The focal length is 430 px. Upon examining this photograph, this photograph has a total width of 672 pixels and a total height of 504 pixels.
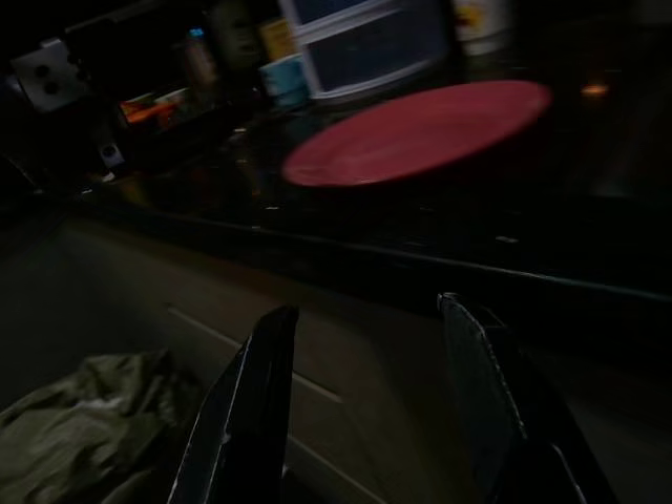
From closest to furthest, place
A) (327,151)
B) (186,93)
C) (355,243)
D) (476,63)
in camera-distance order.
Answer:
(355,243)
(327,151)
(476,63)
(186,93)

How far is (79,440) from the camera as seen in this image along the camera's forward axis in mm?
803

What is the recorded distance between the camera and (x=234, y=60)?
33.81 inches

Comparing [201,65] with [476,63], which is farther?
[201,65]

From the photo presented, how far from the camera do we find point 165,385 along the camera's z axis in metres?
0.997

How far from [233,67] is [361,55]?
348mm

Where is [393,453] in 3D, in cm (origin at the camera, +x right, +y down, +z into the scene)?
(6.5, 23.4, 46.6)

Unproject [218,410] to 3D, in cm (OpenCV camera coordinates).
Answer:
(-2.0, 2.8, 7.1)

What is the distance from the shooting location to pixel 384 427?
0.441 m

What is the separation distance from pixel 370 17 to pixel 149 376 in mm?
891

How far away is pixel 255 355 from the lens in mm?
83

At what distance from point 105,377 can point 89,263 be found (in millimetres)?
287

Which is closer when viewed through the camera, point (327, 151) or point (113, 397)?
point (327, 151)

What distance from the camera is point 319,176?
0.339 meters

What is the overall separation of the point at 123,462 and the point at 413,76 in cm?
86.4

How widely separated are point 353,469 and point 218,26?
825mm

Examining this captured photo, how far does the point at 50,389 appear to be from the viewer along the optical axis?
985mm

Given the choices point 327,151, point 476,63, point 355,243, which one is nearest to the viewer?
point 355,243

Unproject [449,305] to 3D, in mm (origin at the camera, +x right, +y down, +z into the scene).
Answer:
(28, 15, 102)

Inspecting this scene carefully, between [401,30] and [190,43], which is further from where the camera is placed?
[190,43]

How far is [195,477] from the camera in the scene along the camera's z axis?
6.1 centimetres

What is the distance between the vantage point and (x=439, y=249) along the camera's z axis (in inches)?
8.46

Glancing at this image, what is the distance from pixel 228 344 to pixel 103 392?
1.538 ft
